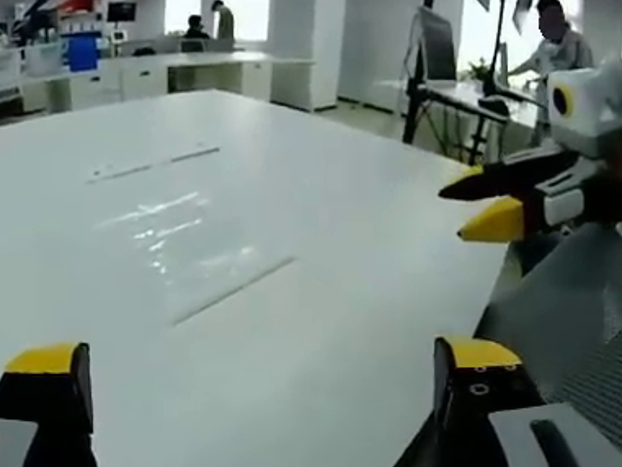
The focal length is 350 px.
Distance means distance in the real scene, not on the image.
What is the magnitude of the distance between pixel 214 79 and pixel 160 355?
11.460 feet

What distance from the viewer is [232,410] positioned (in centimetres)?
23.4

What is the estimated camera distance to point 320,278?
386mm

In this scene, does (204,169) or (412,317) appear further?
(204,169)

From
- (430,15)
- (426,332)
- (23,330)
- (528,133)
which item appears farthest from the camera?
(528,133)

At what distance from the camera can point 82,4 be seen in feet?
14.364

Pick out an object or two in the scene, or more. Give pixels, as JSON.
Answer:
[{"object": "seated person", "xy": [557, 41]}, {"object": "clear resealable bag", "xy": [195, 249]}]

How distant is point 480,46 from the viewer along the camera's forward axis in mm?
3650

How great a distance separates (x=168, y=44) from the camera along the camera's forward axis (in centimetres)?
366.0

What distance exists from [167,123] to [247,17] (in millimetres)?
5448

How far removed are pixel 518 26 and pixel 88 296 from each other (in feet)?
7.426

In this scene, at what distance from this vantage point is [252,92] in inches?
128.90

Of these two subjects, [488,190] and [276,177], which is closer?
[488,190]

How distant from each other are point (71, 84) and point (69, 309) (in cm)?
237.7

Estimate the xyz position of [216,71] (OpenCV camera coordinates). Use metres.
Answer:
(-0.937, -1.645, 3.149)

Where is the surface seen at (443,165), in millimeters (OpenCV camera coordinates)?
(327, -154, 794)

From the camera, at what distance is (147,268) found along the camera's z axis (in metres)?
0.352

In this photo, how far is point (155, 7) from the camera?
16.464 ft
